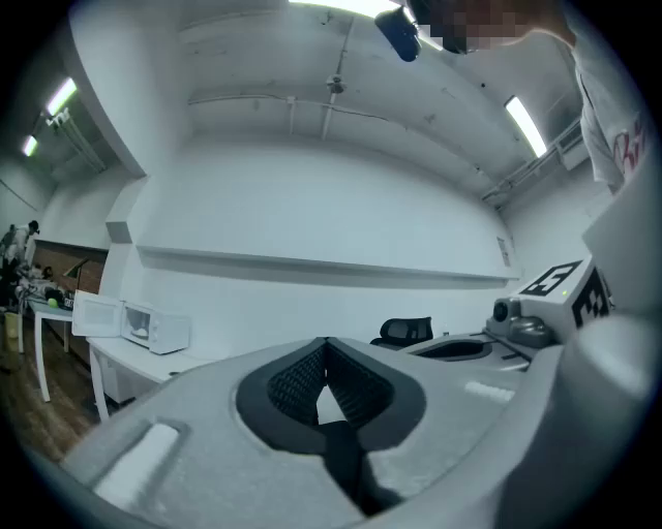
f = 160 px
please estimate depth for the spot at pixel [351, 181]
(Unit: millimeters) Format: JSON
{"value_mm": 1525}

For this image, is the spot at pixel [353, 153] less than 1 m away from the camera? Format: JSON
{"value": false}

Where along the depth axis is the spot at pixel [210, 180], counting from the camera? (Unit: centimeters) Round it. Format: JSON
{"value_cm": 119}

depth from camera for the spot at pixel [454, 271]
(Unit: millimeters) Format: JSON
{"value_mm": 1480}

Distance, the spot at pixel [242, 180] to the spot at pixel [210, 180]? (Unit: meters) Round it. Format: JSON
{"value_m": 0.34}

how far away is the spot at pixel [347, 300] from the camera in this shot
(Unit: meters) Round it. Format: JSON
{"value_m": 1.26}

